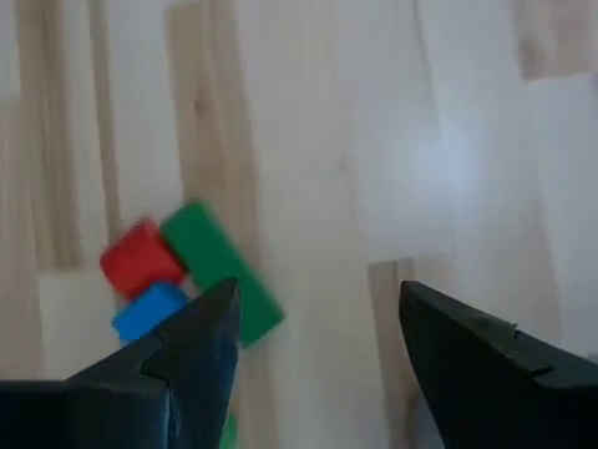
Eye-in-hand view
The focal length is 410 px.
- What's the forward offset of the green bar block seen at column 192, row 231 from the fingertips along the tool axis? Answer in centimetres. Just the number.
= 8.9
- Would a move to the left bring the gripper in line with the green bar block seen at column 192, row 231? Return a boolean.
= true
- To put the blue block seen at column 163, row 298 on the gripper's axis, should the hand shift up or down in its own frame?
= down
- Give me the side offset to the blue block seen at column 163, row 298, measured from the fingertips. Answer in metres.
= 0.067 left
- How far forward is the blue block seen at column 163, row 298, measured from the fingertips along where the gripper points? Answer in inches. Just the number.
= 2.7
